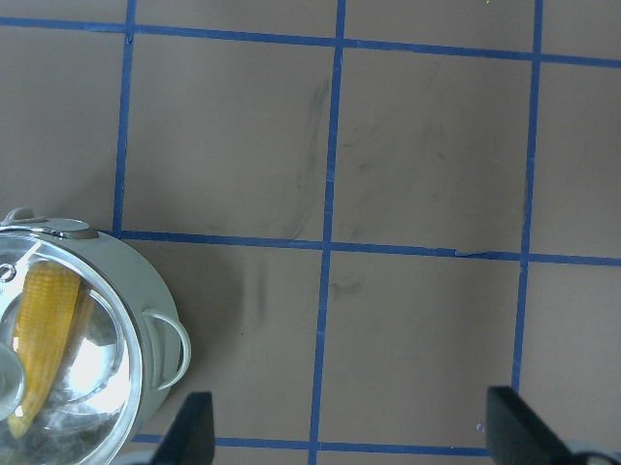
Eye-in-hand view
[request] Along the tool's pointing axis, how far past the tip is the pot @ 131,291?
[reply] 255 millimetres.
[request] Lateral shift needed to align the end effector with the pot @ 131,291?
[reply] 180 millimetres to the left.
